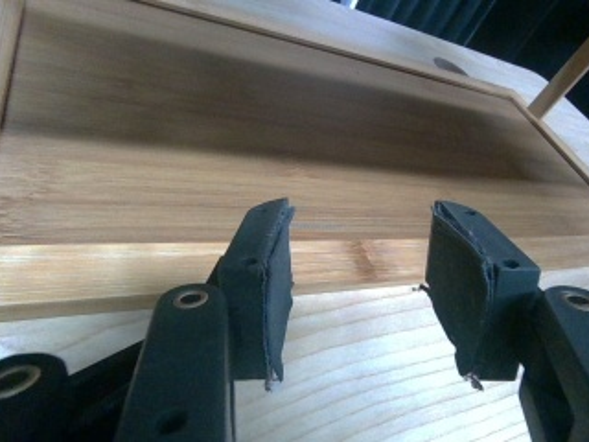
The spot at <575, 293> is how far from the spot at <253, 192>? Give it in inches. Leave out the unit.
5.4
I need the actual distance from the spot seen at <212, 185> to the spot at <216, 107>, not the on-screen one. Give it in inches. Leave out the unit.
2.3
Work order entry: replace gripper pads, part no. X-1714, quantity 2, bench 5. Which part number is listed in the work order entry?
X-1714
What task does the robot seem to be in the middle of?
Reaching toward a wooden tray's edge
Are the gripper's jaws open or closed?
The gripper's jaws are open, with a gap between them.
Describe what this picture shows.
Two dark gripper fingers are in front of a flat, rimmed wooden object resting on a pale wood-grain surface.
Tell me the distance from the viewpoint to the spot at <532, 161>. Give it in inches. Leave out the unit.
12.9
